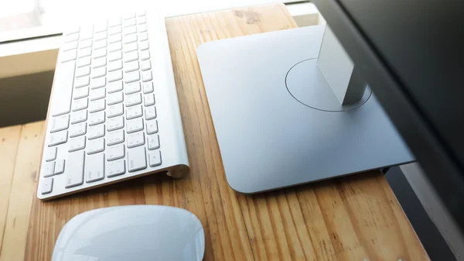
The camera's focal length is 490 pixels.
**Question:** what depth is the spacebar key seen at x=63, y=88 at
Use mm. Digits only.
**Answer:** 518

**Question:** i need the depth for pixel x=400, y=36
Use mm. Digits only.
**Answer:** 345

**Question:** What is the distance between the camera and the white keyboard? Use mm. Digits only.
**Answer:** 492

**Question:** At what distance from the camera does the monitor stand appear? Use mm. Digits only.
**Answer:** 497

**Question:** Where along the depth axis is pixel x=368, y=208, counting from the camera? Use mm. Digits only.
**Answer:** 442

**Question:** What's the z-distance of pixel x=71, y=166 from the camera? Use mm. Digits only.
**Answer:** 452

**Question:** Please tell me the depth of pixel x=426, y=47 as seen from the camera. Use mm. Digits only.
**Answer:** 333

